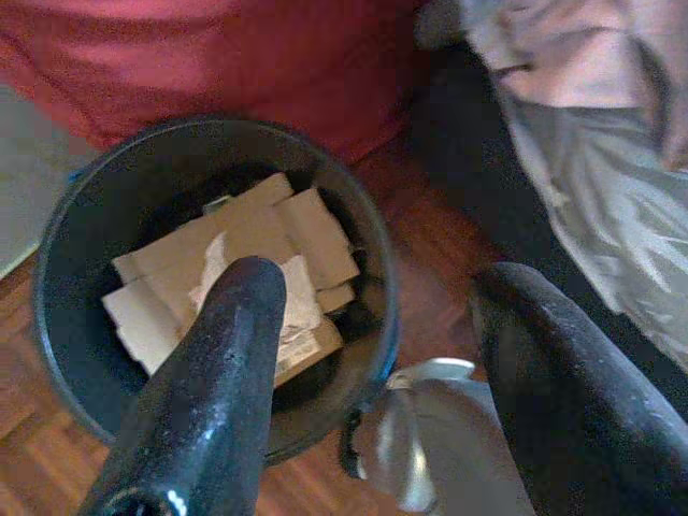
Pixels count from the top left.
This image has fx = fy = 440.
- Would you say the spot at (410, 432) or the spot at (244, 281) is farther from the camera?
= spot at (410, 432)
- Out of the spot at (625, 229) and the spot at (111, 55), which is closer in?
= spot at (111, 55)
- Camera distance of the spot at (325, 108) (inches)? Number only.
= 20
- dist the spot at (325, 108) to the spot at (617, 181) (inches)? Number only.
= 12
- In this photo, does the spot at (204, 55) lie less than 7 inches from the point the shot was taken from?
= No.
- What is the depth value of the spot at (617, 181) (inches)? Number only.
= 14
